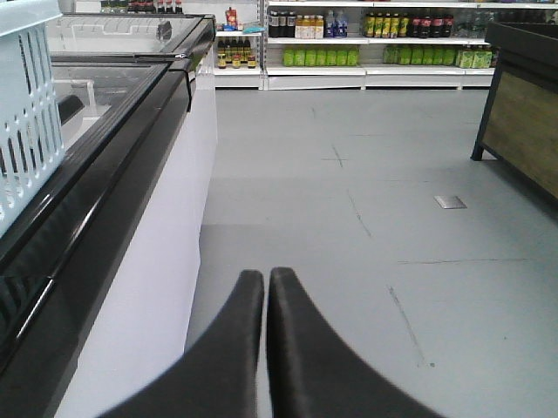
1. What's the depth of the light blue basket at (25, 104) in this frame?
Roughly 0.339 m.
2. Which is the more faraway one, the spot at (294, 280) or the spot at (513, 241)?
The spot at (513, 241).
3. Could you estimate how far the spot at (357, 230) is from the camera?
Roughly 1.854 m.
4. Need depth of the spot at (350, 237) from the camera.
Roughly 1.804 m.
5. what's the real distance the spot at (290, 343) to the light blue basket at (25, 104)
Roughly 0.339 m.
6. Compared with the spot at (492, 360), is the spot at (180, 377) closer to the camera? Reply YES or NO.
YES.
7. Say the depth of the spot at (290, 343).
Roughly 0.077 m.
